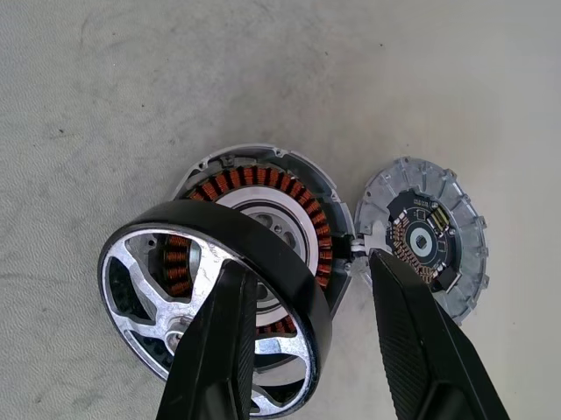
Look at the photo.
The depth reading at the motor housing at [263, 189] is 14 centimetres.
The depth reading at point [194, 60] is 16 centimetres.
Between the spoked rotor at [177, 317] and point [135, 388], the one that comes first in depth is the spoked rotor at [177, 317].
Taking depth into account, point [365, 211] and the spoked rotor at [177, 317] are 10 centimetres apart.
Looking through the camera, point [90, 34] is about 14 centimetres away.
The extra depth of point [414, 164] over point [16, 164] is 6 centimetres.
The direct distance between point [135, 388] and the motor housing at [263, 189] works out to 9 centimetres.
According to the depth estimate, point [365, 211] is 16 centimetres from the camera.
